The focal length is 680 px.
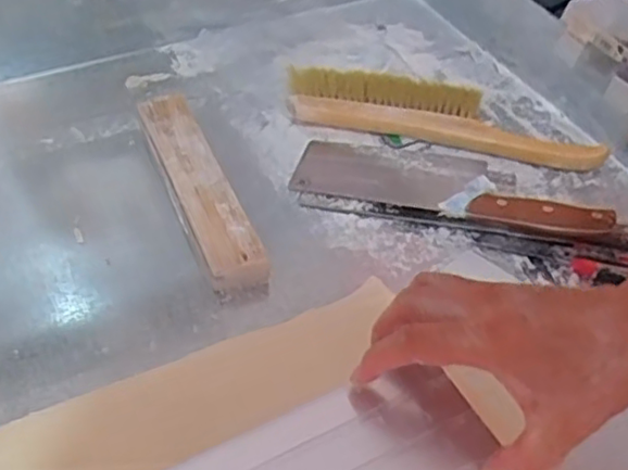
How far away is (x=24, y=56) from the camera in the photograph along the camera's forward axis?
2.736 ft

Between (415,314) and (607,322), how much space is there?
106 millimetres

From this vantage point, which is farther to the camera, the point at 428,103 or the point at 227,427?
the point at 428,103

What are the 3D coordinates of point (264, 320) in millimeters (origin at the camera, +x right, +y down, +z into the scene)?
(-46, 80, 628)

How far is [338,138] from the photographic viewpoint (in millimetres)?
789

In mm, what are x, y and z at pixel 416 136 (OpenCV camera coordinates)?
(114, -111, 791)

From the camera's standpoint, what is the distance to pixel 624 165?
2.597 feet

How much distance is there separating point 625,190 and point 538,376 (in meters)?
0.45

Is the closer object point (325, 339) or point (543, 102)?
point (325, 339)

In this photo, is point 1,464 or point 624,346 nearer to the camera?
point 624,346

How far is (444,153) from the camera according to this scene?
770mm

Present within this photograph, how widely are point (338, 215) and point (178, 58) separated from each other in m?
0.36

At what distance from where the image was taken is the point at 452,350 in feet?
1.29

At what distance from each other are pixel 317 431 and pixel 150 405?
13.7cm

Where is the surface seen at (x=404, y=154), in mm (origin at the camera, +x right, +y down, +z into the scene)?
(98, -87, 766)

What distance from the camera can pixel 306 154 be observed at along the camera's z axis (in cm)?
77.0

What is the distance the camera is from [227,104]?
84.0 centimetres

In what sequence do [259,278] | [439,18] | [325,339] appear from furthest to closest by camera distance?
[439,18] > [259,278] > [325,339]

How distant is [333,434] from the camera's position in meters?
0.43

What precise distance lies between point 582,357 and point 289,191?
40.0 cm

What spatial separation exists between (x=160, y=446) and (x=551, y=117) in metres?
0.62

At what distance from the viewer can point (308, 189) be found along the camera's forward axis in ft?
2.34

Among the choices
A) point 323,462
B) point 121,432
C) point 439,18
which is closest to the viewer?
point 323,462
